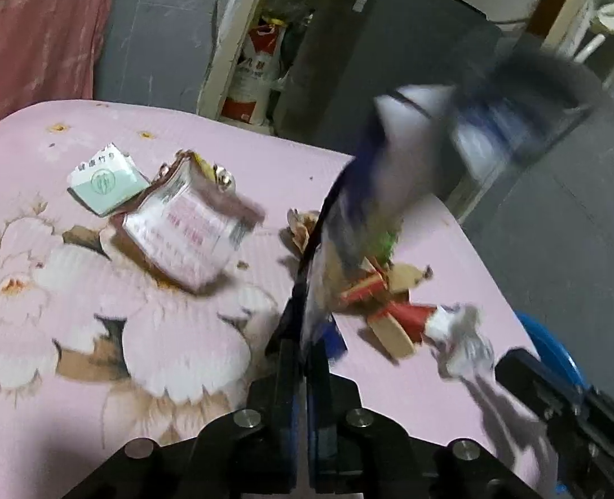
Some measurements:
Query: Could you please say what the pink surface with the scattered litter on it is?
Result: A cloth-covered table
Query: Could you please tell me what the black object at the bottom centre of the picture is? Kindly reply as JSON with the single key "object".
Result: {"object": "robot gripper"}
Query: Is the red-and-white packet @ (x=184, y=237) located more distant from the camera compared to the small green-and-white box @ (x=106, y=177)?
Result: nope
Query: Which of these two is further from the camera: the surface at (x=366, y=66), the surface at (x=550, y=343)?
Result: the surface at (x=366, y=66)
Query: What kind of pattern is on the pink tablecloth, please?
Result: A floral print
